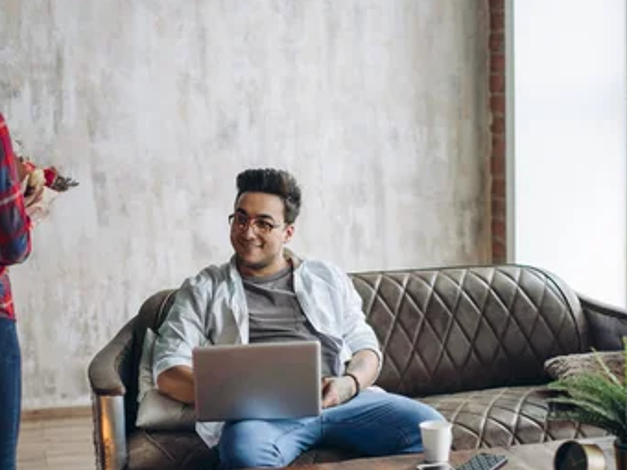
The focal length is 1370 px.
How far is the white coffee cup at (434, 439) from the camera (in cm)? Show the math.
Edges: (436, 420), (436, 463)
True size ~ 10.1 cm
Size in pixels = 463 - 420 = 43 px
Depth = focal length * true size / size in pixels = 1370 * 10.1 / 43 = 321.8 cm
